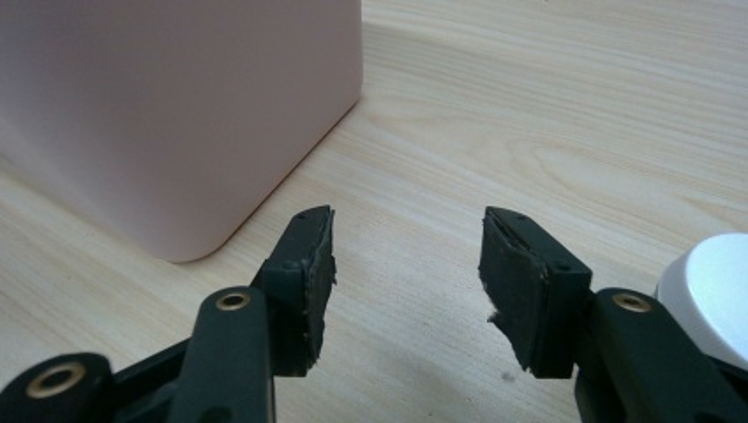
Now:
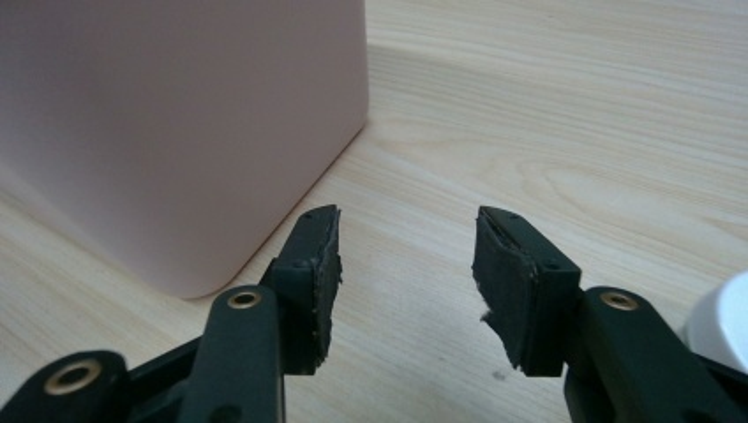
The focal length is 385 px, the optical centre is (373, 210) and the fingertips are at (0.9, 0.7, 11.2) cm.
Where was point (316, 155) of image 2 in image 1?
[308, 127]
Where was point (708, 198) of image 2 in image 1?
[689, 179]
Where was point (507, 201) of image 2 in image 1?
[495, 178]
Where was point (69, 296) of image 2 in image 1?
[59, 259]
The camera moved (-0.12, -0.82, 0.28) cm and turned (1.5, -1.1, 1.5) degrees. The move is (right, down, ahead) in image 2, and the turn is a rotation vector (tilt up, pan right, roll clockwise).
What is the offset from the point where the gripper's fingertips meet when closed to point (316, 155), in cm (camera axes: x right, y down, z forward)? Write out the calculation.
In image 1: (308, 127)
Lens distortion: small
Without the rotation = (308, 127) rotated by (-1.5, 1.1, -1.5) degrees = (314, 139)
Parallax in y = 139 − 155 = -16 px
Pixels from centre = 139 − 210 = -71 px
Depth = (focal length × move down − pixels from centre × move ahead) ÷ parallax = (385 × (-0.82) − (-71) × 0.28) ÷ (-16) = (-315.7 − (-19.88)) ÷ (-16) = -295.82 ÷ (-16) = 18.5 cm
Right of the camera = (x − centre x) × depth ÷ focal length = (316 − 373) × 18.5 ÷ 385 = -2.7 cm
Down from the camera = (y − centre y) × depth ÷ focal length = (155 − 210) × 18.5 ÷ 385 = -2.6 cm
From the fingertips = (right, down, depth) − fingertips = (-2.7, -2.6, 18.5) − (0.9, 0.7, 11.2) = (-3.6, -3.3, 7.3) cm
If I closed now, would that point be between the fingertips? no
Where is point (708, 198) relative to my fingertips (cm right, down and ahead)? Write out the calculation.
In image 1: (689, 179)
Lens distortion: small
Without the rotation = (689, 179) rotated by (-1.5, 1.1, -1.5) degrees = (700, 180)
Parallax in y = 180 − 198 = -18 px
Pixels from centre = 180 − 210 = -30 px
Depth = (focal length × move down − pixels from centre × move ahead) ÷ parallax = (385 × (-0.82) − (-30) × 0.28) ÷ (-18) = (-315.7 − (-8.4)) ÷ (-18) = -307.3 ÷ (-18) = 17.1 cm
Right of the camera ≈ 15.1 cm
Down from the camera ≈ -0.6 cm
From the fingertips = (right, down, depth) − fingertips = (15.1, -0.6, 17.1) − (0.9, 0.7, 11.2) = (14.2, -1.3, 5.9) cm
If I closed now, would that point be between the fingertips? no
